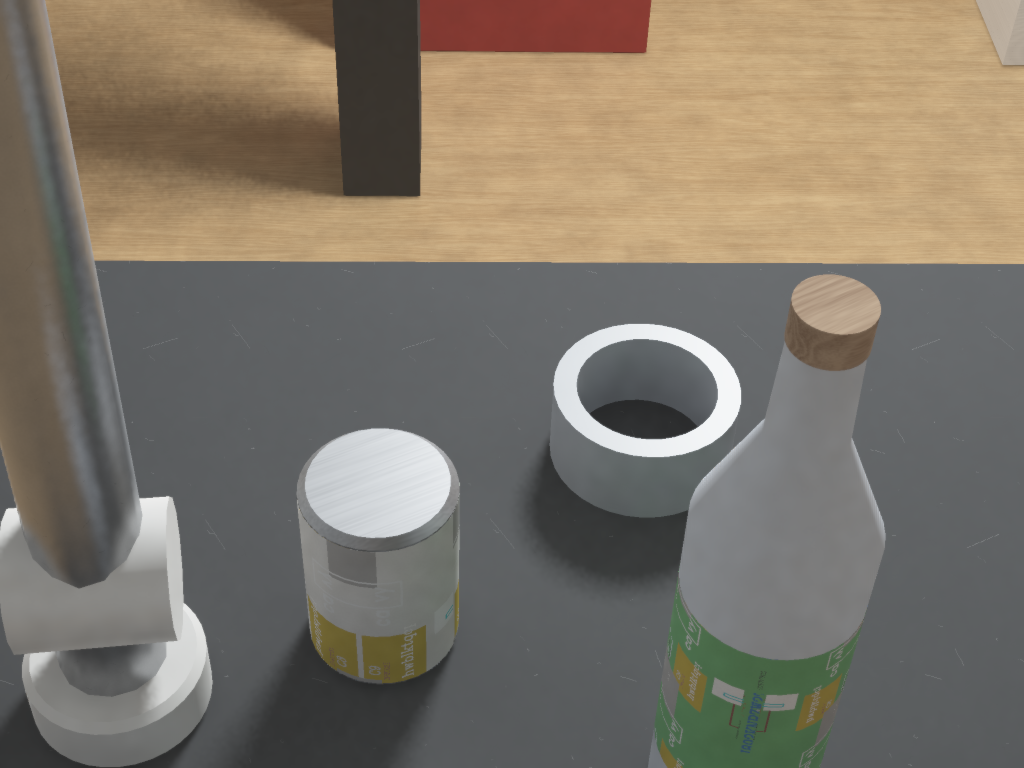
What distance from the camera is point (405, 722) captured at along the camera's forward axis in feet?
2.573

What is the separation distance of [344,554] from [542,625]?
0.141 meters

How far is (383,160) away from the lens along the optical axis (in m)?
2.154

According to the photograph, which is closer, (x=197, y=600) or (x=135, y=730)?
(x=135, y=730)

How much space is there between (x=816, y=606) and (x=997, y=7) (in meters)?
2.072

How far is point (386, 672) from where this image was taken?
0.787 m

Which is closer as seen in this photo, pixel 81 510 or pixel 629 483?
pixel 81 510

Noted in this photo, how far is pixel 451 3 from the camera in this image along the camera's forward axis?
2.385 metres

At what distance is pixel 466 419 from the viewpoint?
926 mm

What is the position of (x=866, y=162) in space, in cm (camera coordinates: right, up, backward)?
(49.3, 30.8, -228.3)

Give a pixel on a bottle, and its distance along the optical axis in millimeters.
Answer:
(778, 558), 602 millimeters

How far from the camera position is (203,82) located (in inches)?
93.47

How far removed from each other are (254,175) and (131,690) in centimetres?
154.4

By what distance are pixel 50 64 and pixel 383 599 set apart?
0.300m

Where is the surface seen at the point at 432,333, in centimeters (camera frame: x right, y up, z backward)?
(-4.7, 3.0, -97.5)

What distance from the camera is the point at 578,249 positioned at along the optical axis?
213.5 cm

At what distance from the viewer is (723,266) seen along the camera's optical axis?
1025mm

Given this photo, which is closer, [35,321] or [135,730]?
[35,321]
